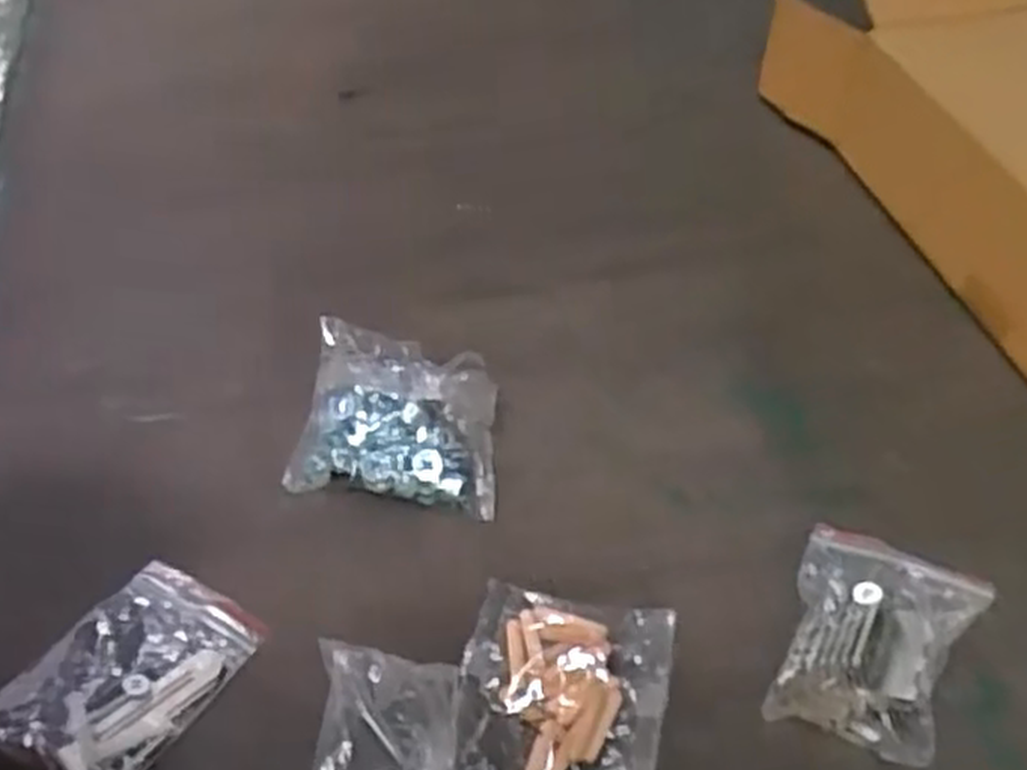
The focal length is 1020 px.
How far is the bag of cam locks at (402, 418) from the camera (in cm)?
48.0
